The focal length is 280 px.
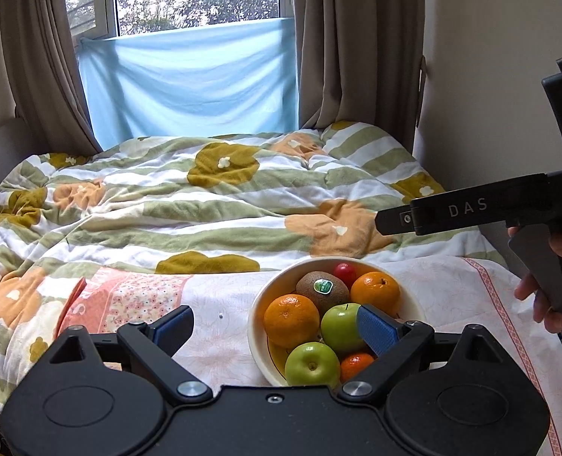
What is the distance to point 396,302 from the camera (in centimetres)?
29.2

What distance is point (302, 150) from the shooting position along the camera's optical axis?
3.562ft

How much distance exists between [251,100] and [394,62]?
749mm

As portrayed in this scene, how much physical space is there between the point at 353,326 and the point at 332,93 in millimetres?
1073

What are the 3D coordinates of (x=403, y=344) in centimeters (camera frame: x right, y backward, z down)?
(4.1, -8.1, 3.8)

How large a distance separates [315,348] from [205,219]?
0.610 metres

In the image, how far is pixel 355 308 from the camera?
0.270 m

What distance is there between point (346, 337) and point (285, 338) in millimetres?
61

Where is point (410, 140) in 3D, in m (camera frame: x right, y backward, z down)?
(0.678, -1.306, -0.467)

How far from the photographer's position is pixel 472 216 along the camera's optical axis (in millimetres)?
123

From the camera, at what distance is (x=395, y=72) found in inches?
44.01

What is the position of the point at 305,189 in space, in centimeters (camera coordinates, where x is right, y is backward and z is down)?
(7.3, -82.7, -11.4)

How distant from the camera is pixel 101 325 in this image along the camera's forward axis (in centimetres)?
30.4

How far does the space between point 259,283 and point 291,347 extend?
12.5 centimetres

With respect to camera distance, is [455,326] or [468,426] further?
[455,326]

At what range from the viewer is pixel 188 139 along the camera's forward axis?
41.37 inches

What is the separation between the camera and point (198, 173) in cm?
93.4

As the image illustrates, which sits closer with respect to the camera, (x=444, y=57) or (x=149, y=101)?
(x=444, y=57)

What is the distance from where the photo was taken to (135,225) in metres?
0.756

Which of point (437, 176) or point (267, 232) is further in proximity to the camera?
point (437, 176)

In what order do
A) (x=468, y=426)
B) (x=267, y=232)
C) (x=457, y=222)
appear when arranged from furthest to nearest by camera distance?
(x=267, y=232) → (x=457, y=222) → (x=468, y=426)

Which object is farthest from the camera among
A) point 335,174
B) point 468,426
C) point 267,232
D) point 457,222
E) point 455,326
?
point 335,174

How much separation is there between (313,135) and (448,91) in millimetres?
668
